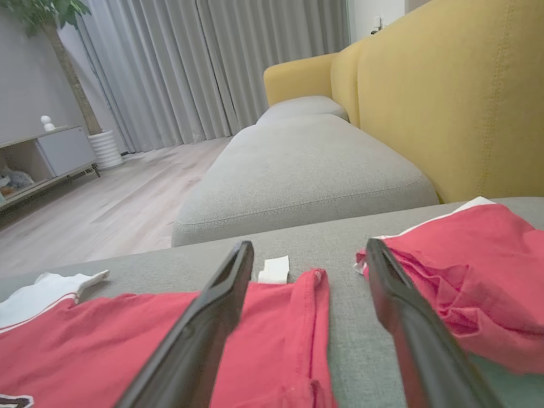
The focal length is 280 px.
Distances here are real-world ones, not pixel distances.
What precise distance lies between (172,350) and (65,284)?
0.361 metres

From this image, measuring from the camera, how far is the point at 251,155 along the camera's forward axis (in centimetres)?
81.0

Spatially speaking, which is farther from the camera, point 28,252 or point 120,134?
point 120,134

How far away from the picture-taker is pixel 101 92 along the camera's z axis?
12.055 feet

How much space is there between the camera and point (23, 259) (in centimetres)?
144.4

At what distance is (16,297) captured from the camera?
344 millimetres

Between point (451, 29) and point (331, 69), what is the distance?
81.30 inches

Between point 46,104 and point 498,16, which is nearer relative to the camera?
point 498,16

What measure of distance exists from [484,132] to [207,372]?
0.530 metres

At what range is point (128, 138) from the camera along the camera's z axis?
3860 millimetres

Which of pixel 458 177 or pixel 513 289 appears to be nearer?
pixel 513 289

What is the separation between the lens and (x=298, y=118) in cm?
135.0

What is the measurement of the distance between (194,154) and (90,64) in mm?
1798

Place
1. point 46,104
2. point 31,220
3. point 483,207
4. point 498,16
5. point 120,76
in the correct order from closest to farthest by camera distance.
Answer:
point 483,207
point 498,16
point 31,220
point 46,104
point 120,76

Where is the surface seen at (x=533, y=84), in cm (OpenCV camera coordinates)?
(37.5, -17.5, 36.1)

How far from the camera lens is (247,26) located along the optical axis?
3.252 meters

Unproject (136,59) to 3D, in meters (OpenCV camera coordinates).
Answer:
(-1.543, -1.661, 3.497)

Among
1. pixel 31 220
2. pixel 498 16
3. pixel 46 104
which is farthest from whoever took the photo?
pixel 46 104

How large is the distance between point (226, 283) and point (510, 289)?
0.150m

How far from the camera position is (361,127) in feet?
4.576

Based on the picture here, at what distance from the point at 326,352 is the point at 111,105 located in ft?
13.992

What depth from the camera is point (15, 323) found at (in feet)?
0.956

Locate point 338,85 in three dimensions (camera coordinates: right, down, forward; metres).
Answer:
(0.474, -0.844, 2.013)
